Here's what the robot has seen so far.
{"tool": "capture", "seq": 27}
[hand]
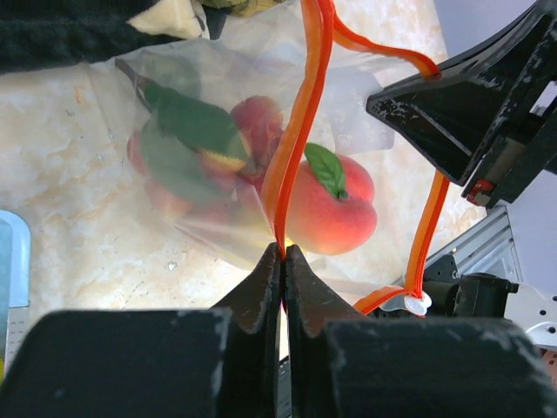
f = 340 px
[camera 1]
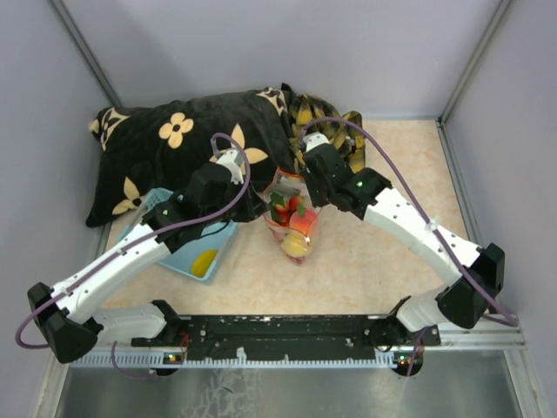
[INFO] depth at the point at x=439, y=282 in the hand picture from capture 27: 0.525 m
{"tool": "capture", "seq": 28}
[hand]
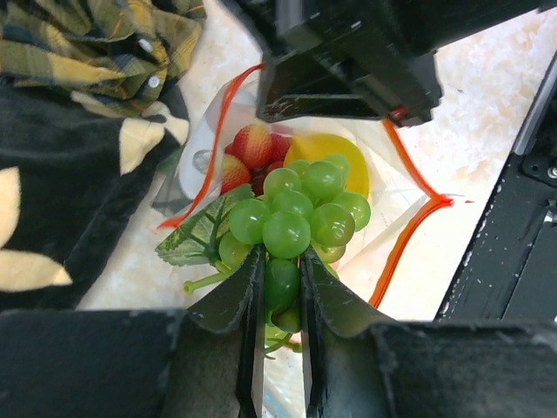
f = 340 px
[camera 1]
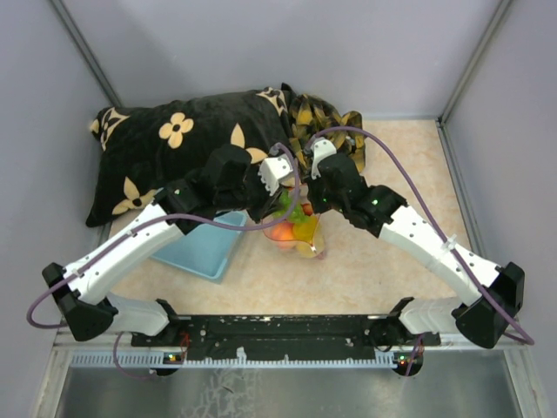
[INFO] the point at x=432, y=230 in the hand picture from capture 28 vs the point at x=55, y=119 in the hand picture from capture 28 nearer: the point at x=55, y=119 in the hand picture from capture 28
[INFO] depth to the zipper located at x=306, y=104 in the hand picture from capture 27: 0.124 m
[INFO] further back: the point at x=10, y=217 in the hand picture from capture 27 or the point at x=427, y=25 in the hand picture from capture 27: the point at x=427, y=25 in the hand picture from capture 27
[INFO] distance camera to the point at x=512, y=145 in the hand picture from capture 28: 0.414 m
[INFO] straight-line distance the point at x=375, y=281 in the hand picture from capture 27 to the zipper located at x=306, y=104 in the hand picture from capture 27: 0.428 m
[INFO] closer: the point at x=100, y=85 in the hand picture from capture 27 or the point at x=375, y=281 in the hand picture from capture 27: the point at x=100, y=85 in the hand picture from capture 27
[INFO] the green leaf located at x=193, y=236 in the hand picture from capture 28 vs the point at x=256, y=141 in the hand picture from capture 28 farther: the point at x=256, y=141 in the hand picture from capture 28
